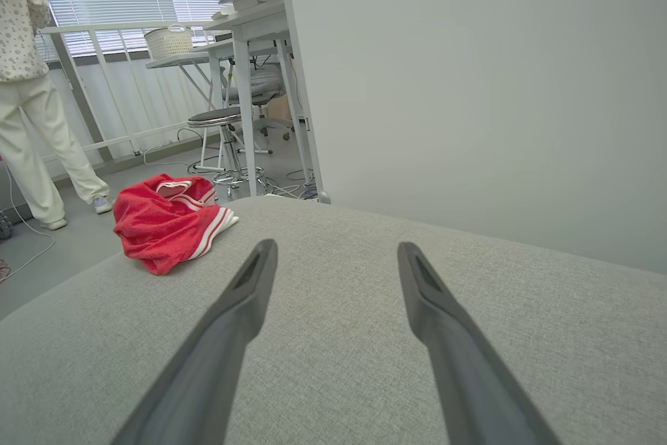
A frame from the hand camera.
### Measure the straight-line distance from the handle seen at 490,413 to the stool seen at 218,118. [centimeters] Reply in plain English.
distance from the handle seen at 490,413 to the stool seen at 218,118 is roughly 150.0 cm

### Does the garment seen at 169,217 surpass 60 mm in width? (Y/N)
Y

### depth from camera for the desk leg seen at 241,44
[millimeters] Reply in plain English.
The desk leg seen at 241,44 has a depth from the camera of 1067 mm.

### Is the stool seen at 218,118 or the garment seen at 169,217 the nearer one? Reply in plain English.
In the depth comparison of the stool seen at 218,118 and the garment seen at 169,217, the closer one is the garment.

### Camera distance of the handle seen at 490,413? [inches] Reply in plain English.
In this image, the depth of the handle seen at 490,413 is roughly 2.2 in.

